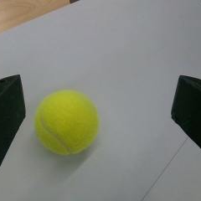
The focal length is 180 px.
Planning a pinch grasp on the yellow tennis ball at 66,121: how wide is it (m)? Width-wise, the yellow tennis ball at 66,121 comes in at 0.062 m.
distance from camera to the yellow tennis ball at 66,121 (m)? The yellow tennis ball at 66,121 appears at a camera distance of 0.161 m.
